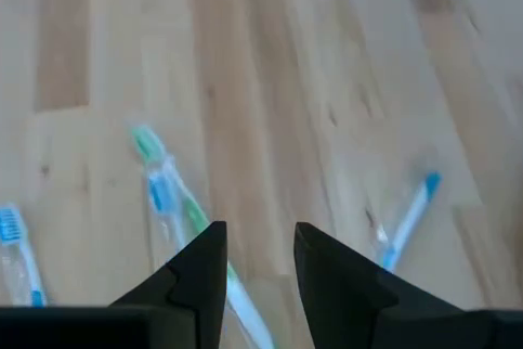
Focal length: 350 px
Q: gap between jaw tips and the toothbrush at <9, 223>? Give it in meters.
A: 0.202m.
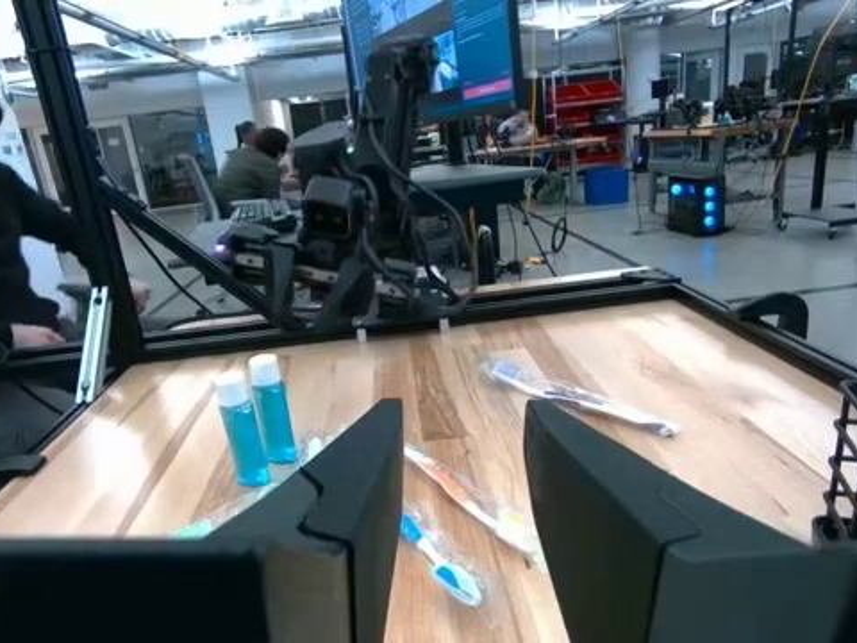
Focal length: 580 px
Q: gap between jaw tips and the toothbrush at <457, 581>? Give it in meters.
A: 0.257m.
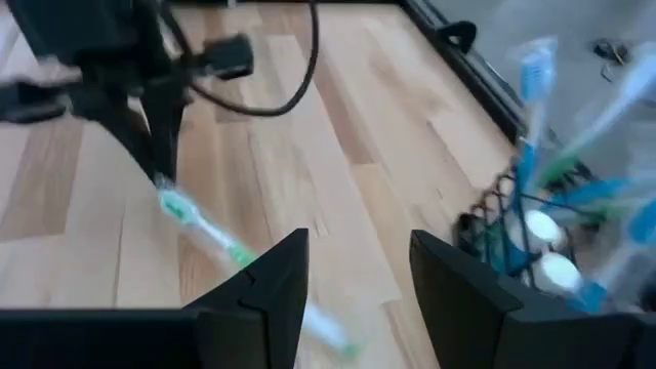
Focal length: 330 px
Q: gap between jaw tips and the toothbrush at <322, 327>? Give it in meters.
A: 0.175m.
